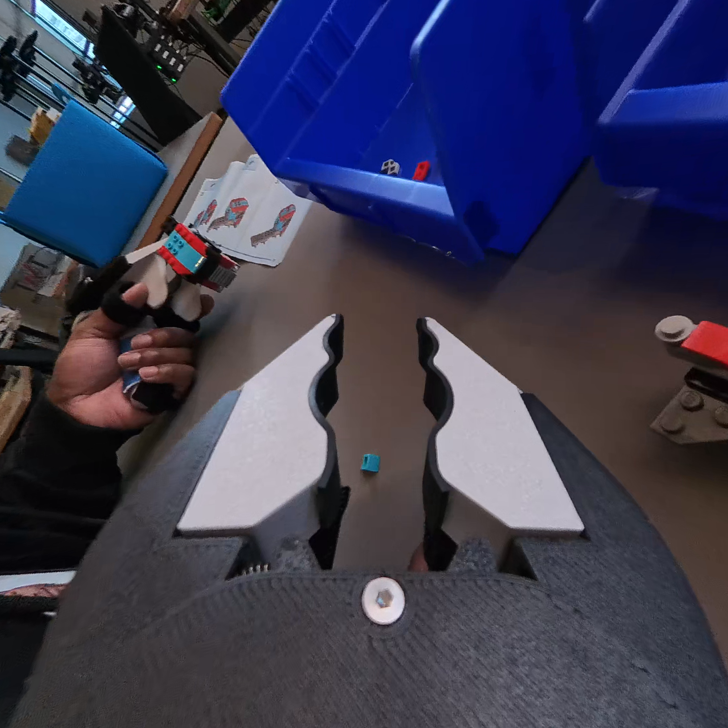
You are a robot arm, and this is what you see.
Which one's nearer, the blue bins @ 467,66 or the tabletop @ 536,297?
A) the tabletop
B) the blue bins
B
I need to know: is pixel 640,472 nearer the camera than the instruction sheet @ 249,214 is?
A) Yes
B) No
A
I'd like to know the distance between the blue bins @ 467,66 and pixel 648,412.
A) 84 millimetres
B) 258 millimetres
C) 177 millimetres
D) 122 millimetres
D
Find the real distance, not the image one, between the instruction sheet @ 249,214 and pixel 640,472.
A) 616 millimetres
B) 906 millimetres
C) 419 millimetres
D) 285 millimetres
C
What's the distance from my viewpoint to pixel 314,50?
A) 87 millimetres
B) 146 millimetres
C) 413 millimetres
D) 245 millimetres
D
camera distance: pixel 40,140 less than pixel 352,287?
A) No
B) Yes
A
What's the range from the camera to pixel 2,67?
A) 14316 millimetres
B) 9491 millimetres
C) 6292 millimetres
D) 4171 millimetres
D
